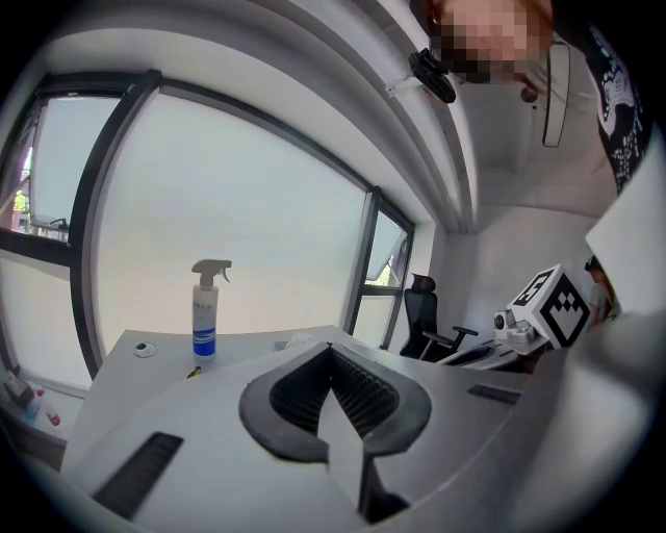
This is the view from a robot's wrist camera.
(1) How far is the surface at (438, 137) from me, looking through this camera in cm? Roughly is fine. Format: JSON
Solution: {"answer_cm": 70}
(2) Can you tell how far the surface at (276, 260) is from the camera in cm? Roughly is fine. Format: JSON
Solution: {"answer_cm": 86}
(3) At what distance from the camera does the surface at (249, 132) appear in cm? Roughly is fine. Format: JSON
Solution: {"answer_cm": 63}
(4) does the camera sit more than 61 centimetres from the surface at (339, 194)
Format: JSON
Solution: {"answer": true}
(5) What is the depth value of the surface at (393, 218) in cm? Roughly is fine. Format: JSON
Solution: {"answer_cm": 152}
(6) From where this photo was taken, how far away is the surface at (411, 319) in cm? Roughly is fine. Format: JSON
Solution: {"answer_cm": 122}
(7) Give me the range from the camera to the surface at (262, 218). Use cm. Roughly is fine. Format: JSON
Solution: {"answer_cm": 77}
